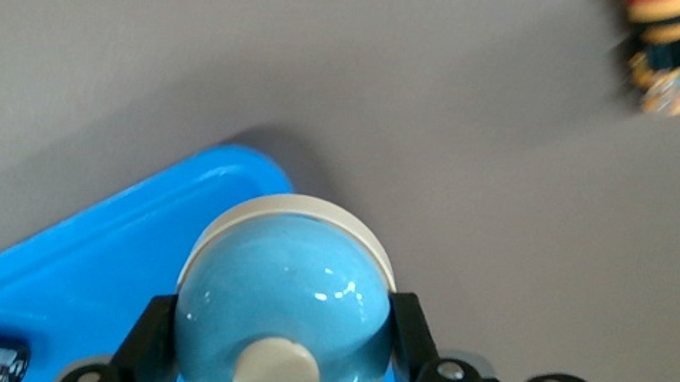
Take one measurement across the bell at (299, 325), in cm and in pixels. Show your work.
True size ≈ 5.4 cm
Opposite edges: (174, 325), (391, 325)
Size in the image = 391 - 174 = 217 px
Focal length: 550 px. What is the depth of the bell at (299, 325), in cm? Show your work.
Distance from the camera = focal length * true size / size in the image = 550 * 5.4 / 217 = 13.7 cm
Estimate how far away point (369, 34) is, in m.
0.32
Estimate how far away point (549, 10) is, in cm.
30.6
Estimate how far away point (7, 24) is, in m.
0.33
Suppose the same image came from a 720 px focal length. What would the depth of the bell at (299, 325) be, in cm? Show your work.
Distance from the camera = focal length * true size / size in the image = 720 * 5.4 / 217 = 17.9 cm
